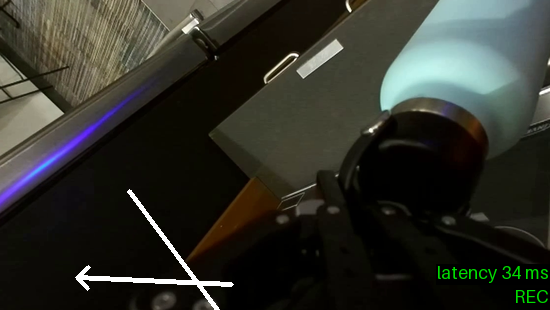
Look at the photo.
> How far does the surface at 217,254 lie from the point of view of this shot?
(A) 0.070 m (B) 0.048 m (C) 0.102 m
(C) 0.102 m
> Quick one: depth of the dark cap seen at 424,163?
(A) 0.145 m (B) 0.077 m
(A) 0.145 m
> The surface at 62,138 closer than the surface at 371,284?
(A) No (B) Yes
(A) No
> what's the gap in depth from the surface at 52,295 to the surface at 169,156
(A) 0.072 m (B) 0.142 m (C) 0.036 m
(B) 0.142 m
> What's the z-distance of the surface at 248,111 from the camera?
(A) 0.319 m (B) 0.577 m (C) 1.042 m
(B) 0.577 m
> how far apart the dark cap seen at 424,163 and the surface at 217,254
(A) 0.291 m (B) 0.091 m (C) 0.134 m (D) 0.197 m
(B) 0.091 m
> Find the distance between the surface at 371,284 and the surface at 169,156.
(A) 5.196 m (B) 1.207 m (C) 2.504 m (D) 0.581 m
(D) 0.581 m
